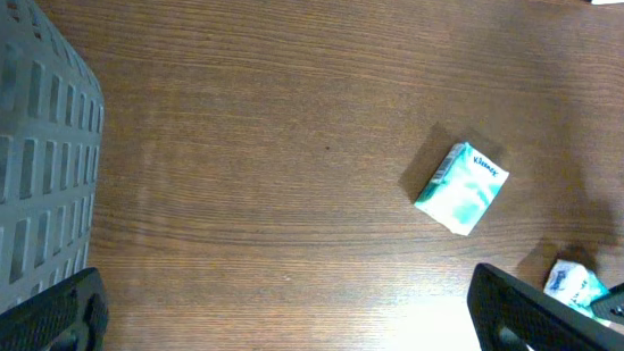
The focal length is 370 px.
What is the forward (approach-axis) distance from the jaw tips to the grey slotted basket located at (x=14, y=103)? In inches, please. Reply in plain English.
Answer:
The grey slotted basket located at (x=14, y=103): 2.8 inches.
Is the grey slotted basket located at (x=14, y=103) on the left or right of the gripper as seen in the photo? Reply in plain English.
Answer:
Confirmed: left.
